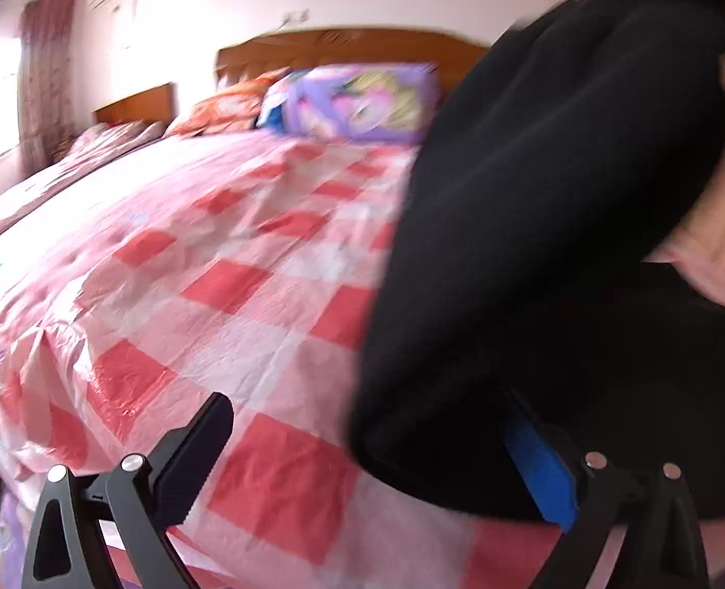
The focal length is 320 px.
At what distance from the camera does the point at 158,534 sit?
0.039m

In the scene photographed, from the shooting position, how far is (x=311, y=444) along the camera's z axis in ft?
0.438

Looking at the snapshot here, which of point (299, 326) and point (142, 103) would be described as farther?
point (142, 103)

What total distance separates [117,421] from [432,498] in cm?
16.6

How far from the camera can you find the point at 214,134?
126.5 centimetres

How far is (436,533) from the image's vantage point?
0.104m

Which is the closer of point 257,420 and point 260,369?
point 257,420

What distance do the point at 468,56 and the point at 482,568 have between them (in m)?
1.834

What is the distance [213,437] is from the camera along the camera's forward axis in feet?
0.292

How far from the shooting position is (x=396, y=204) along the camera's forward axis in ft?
1.153

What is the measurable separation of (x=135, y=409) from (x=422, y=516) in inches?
6.09

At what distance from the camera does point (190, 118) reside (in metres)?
1.273

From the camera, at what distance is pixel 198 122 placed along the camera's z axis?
50.36 inches

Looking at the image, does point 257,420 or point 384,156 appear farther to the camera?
point 384,156

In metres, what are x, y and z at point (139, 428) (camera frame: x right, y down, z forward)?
(-0.116, 0.068, 0.124)

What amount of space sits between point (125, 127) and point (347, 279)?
3104 millimetres

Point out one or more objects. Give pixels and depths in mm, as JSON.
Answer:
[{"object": "pink-and-white checked plastic sheet", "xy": [243, 327], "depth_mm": 191}]

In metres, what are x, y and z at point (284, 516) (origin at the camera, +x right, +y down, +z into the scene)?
(-0.033, 0.092, 0.106)
